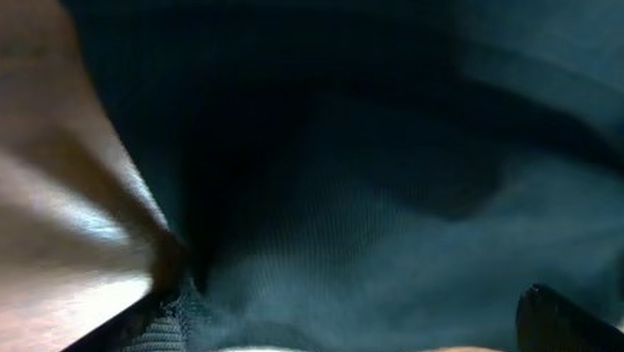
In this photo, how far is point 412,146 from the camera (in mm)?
105

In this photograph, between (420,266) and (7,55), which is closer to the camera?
(7,55)

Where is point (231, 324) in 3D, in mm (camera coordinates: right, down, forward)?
(-20, 36, 119)

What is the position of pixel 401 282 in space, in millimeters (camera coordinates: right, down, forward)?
(24, 28, 124)

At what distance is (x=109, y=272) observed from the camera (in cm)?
10.2

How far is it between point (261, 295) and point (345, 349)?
0.129ft

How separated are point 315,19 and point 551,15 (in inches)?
2.21

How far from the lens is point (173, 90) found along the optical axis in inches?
3.40

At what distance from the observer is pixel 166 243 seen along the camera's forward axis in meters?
0.103

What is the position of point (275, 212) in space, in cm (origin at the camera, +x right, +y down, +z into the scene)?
(-0.7, 0.8, 10.0)

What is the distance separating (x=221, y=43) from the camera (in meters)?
0.084

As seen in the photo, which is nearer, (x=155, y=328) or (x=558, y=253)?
(x=155, y=328)

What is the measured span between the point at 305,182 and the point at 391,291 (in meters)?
0.045

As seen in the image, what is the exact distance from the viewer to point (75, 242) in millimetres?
97

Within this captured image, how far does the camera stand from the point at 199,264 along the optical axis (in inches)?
4.22

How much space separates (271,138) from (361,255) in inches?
1.46

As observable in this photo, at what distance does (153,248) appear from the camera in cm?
10.3

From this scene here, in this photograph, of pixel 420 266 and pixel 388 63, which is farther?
pixel 420 266

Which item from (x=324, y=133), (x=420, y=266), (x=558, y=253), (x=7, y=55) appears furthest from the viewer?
(x=558, y=253)

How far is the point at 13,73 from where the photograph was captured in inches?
3.07

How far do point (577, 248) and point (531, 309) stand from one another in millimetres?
75

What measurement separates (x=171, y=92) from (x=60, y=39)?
0.74 inches

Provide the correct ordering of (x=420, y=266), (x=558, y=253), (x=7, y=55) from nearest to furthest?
1. (x=7, y=55)
2. (x=420, y=266)
3. (x=558, y=253)
